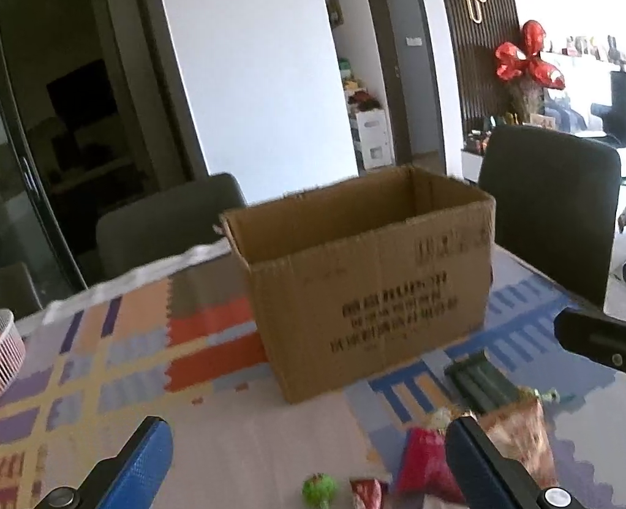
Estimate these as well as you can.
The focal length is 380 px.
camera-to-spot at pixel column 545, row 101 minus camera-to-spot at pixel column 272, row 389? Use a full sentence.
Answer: The depth of the spot at pixel column 545, row 101 exceeds that of the spot at pixel column 272, row 389 by 199.1 cm.
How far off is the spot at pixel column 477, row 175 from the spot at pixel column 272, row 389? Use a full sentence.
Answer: The 3D distance between the spot at pixel column 272, row 389 and the spot at pixel column 477, row 175 comes to 241.6 cm.
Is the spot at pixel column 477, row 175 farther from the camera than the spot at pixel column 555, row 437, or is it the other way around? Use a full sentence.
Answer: As for the spot at pixel column 477, row 175 and the spot at pixel column 555, row 437, the farther away is the spot at pixel column 477, row 175.
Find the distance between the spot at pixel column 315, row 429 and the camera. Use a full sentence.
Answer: The distance between the lens and the spot at pixel column 315, row 429 is 30.4 cm.
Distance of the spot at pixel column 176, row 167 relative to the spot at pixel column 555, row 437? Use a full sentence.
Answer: distance from the spot at pixel column 555, row 437 to the spot at pixel column 176, row 167 is roughly 155.8 cm
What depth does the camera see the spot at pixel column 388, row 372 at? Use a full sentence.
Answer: The range from the camera to the spot at pixel column 388, row 372 is 35.0 cm.
